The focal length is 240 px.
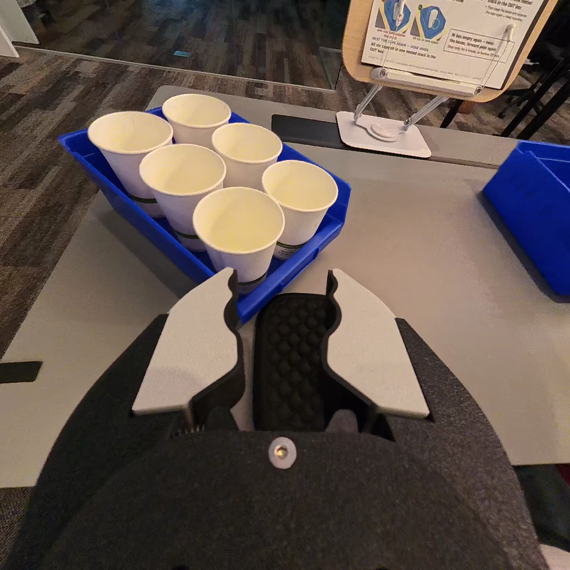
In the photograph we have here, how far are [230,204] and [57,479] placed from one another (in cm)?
25.5

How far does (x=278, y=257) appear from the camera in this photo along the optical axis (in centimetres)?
34.8

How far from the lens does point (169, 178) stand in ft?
0.972

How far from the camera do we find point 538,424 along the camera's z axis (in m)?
0.284

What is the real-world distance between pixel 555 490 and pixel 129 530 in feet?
2.035

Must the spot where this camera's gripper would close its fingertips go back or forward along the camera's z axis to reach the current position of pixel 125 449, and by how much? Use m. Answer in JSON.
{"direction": "back", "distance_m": 0.092}

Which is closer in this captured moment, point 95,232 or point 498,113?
point 95,232

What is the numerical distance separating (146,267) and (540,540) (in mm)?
641

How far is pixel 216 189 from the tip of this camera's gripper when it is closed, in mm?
169

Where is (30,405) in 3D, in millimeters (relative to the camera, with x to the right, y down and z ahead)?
(-241, 115, 227)

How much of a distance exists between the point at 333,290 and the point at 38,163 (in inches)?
82.24

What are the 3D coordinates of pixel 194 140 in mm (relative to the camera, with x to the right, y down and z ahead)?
(-123, -196, 324)

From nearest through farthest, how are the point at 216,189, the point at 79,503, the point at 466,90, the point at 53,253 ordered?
the point at 79,503, the point at 216,189, the point at 466,90, the point at 53,253

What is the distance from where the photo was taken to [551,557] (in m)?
0.265

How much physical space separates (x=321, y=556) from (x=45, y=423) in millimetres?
305

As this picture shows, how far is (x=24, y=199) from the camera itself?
1.255m

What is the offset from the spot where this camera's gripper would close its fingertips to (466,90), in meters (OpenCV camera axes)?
(0.336, -0.352, 0.298)

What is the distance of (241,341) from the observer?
8.2cm

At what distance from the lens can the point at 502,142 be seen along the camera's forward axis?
67.4cm

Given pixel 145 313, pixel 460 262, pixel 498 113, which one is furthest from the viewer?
pixel 498 113

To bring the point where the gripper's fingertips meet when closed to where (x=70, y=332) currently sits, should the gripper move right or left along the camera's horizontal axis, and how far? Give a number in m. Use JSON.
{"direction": "left", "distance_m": 0.236}

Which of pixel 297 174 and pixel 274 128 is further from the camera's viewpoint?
pixel 274 128

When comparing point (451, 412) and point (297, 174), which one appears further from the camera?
point (297, 174)

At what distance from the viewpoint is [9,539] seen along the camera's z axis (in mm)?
654

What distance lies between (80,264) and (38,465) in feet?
0.706

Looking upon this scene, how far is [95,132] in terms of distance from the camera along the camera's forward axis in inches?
10.95

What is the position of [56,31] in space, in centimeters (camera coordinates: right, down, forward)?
(-229.2, -254.2, 239.9)
